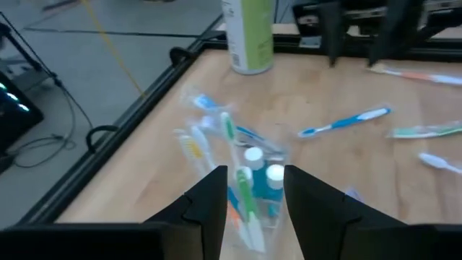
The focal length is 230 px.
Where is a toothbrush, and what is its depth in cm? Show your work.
Pixel: (310, 132)
Edge pixels: (298, 135), (390, 109)
Apparent size = √((390 − 298)² + (135 − 109)²) = 96 px
Actual size ≈ 18.0 cm
Distance from the camera = focal length × actual size / apparent size = 230 × 18.0 / 96 = 43.1 cm
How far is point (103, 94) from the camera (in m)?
2.21
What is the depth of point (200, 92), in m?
0.56
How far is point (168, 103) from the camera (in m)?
0.55
